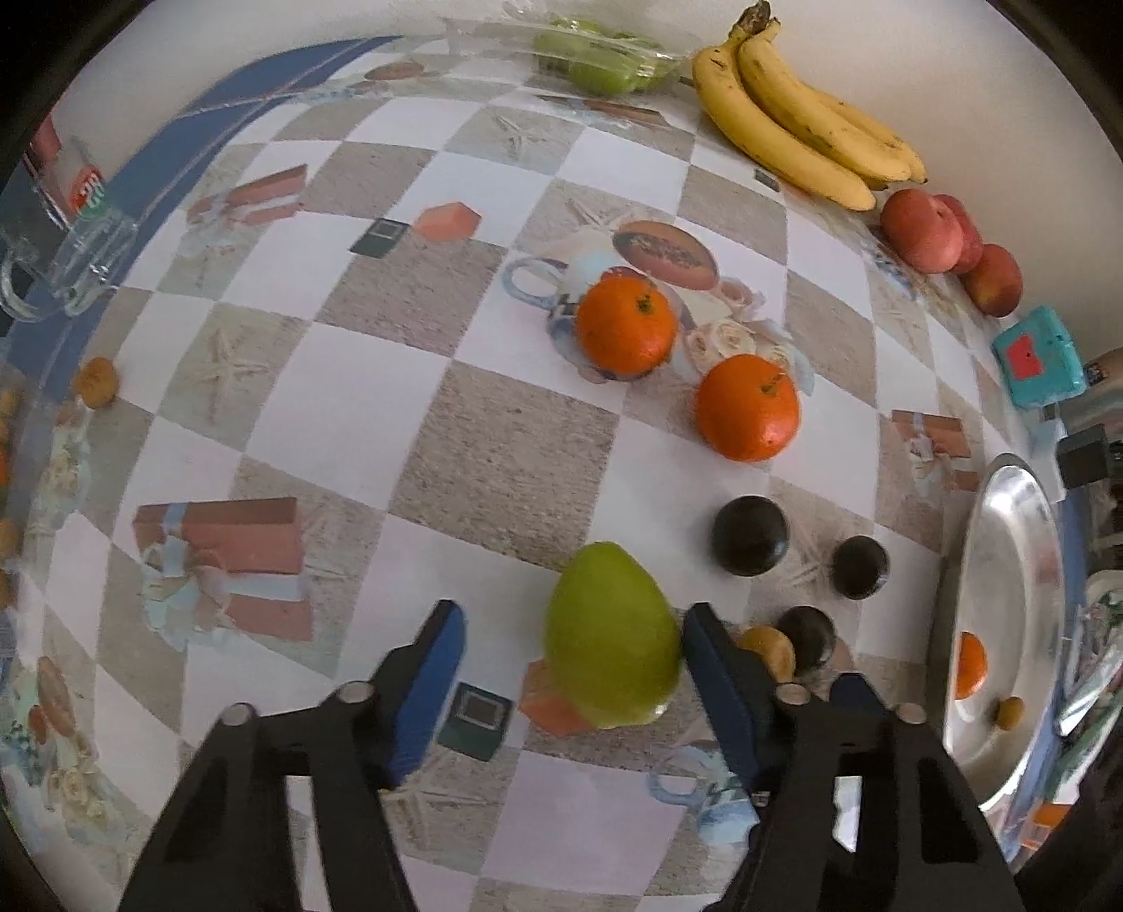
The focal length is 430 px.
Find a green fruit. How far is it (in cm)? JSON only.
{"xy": [610, 621], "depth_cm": 10.9}
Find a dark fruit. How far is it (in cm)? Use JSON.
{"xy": [750, 527], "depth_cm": 13.5}
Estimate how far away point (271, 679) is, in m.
0.117
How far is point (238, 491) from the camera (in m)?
0.129
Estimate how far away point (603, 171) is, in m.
0.188
